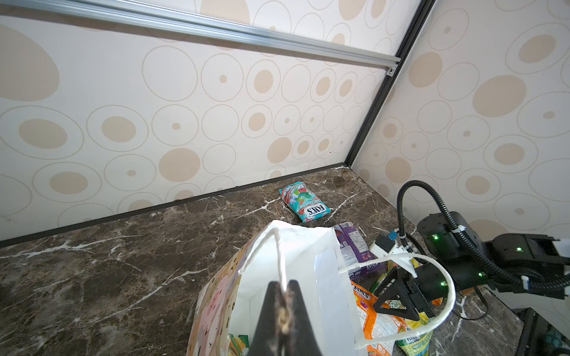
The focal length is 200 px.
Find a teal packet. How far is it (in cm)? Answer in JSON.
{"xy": [297, 197], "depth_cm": 65.2}
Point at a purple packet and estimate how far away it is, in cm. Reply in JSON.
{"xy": [355, 251], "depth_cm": 55.4}
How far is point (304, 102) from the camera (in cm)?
66.0
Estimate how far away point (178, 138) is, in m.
0.511
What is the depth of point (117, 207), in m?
0.524
